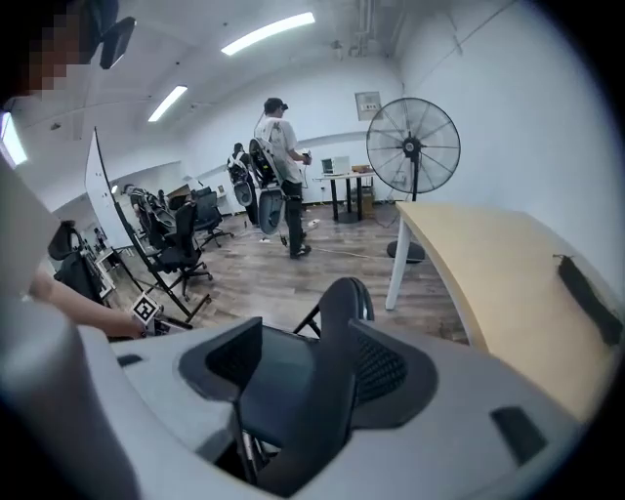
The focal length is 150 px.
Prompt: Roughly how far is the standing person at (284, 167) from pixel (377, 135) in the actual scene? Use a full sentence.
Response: As the crow flies, the standing person at (284, 167) to pixel (377, 135) is 901 mm.

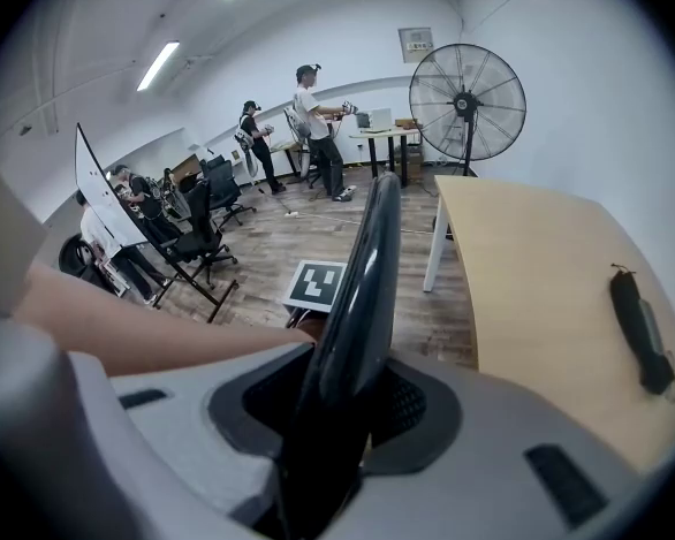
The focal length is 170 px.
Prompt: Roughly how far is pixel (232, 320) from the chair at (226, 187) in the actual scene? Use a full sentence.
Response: As the crow flies, pixel (232, 320) to the chair at (226, 187) is 2311 mm.

